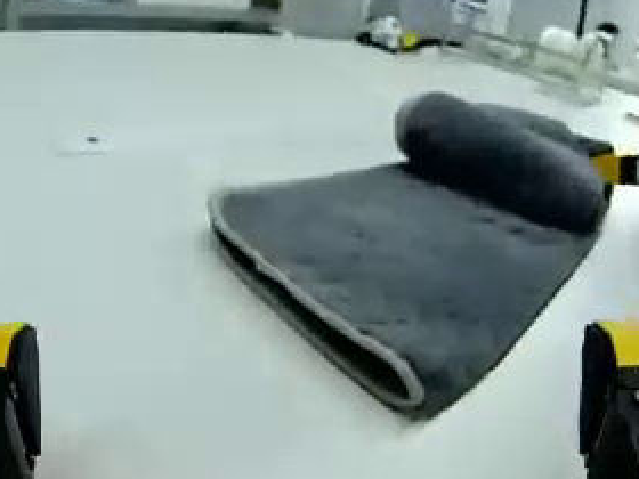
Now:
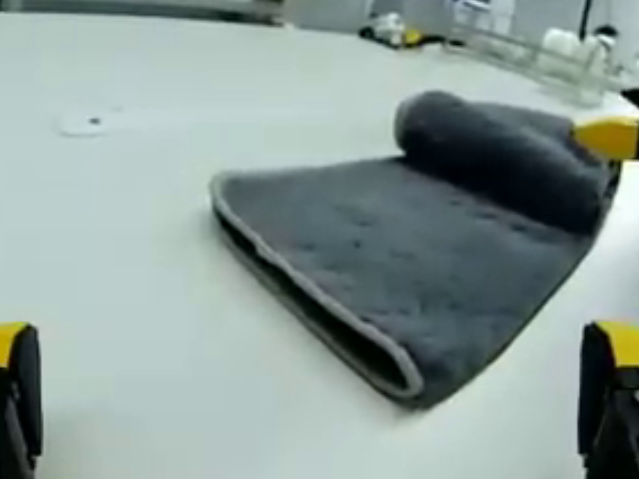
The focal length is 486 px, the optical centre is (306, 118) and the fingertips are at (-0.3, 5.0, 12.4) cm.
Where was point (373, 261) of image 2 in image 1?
[371, 271]
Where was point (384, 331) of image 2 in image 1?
[384, 343]
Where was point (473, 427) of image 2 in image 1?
[476, 434]
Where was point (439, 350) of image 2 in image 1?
[440, 359]
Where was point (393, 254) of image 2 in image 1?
[392, 264]
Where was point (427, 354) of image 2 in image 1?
[427, 364]
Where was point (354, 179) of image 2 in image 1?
[354, 188]
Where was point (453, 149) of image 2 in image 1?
[452, 153]
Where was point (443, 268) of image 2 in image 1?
[443, 275]
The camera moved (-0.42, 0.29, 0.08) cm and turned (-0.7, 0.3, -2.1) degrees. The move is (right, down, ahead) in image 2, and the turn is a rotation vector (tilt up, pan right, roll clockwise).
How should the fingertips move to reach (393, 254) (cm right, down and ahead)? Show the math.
Match in image 1: (392, 264)
Lens distortion: small
Without the rotation = (392, 264) rotated by (0.7, -0.3, 2.1) degrees = (384, 260)
Parallax in x = 384 - 393 = -9 px, too small to triangulate
Estimated depth ≈ 23.7 cm
Right of the camera ≈ 4.4 cm
Down from the camera ≈ 6.9 cm
From the fingertips = (right, down, depth) - fingertips = (4.4, 6.9, 23.7) - (-0.3, 5.0, 12.4) = (4.7, 1.9, 11.3) cm
Between the fingers? no
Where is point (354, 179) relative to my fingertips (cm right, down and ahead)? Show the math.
Match in image 1: (354, 188)
Lens distortion: small
Without the rotation = (354, 188) rotated by (0.7, -0.3, 2.1) degrees = (349, 184)
Parallax in x = 349 - 354 = -5 px, too small to triangulate
Estimated depth ≈ 32.3 cm
Right of the camera = (x - centre x) × depth / focal length = (354 - 306) × 32.3 / 486 = 3.2 cm
Down from the camera = (y - centre y) × depth / focal length = (179 - 118) × 32.3 / 486 = 4.1 cm
From the fingertips = (right, down, depth) - fingertips = (3.2, 4.1, 32.3) - (-0.3, 5.0, 12.4) = (3.5, -0.9, 19.9) cm
Between the fingers? no
